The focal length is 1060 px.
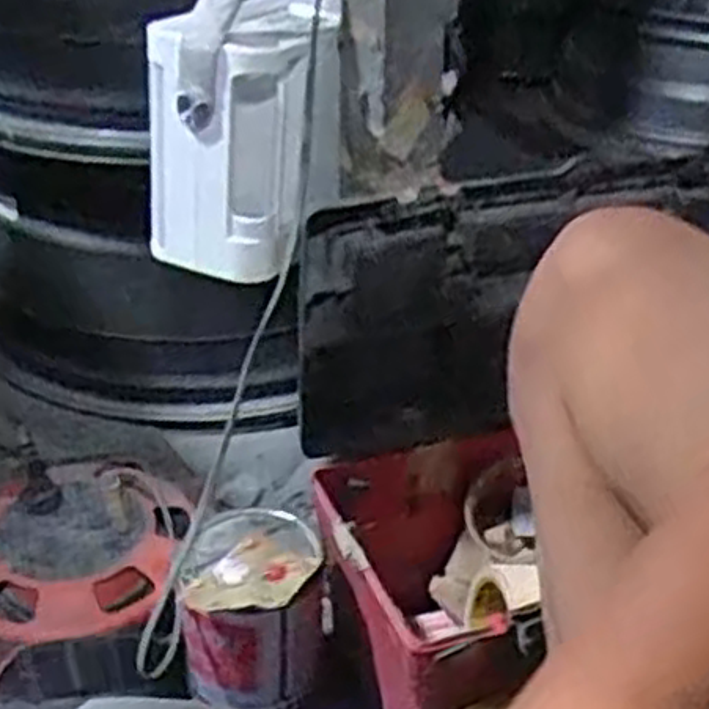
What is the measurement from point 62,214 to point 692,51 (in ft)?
2.825

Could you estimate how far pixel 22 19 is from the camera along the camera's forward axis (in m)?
0.889

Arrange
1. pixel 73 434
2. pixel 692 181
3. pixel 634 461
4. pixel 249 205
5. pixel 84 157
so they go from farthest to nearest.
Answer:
pixel 73 434, pixel 84 157, pixel 692 181, pixel 249 205, pixel 634 461

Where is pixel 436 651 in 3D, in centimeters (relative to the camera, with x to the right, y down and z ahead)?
(5.0, 18.3, 64.1)

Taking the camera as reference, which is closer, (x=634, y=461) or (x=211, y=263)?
(x=634, y=461)

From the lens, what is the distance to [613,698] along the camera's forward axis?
35.1 cm

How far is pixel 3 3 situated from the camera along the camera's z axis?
884 mm

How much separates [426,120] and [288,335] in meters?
0.355

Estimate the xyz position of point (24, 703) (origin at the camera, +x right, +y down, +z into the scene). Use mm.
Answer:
(-242, 255, 755)

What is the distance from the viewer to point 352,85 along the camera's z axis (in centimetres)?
70.8

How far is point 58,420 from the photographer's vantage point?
1070 mm

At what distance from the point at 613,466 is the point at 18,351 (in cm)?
78.4

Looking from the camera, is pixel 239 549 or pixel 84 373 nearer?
pixel 239 549

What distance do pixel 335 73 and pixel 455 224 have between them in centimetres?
12.9

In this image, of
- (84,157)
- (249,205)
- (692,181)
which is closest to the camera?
(249,205)

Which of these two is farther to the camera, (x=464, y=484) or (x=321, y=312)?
(x=464, y=484)

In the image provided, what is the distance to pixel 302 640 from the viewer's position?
0.753 m

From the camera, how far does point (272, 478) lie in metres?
1.007

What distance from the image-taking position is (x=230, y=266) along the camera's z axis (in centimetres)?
72.4

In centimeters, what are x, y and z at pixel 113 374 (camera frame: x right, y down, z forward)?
(-24.2, 2.1, 106.7)

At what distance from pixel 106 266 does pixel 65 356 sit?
0.115 meters

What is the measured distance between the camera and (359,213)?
0.717 m

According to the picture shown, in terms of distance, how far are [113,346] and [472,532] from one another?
1.412ft
